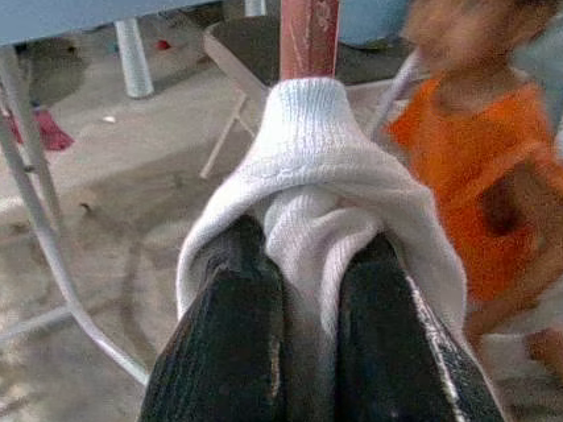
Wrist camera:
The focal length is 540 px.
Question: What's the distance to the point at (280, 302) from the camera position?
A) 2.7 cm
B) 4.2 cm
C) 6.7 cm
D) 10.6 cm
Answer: C)

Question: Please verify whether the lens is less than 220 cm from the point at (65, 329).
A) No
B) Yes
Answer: B)

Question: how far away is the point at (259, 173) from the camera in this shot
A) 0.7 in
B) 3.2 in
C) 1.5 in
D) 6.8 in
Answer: B)

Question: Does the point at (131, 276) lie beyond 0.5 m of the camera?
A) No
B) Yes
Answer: B)

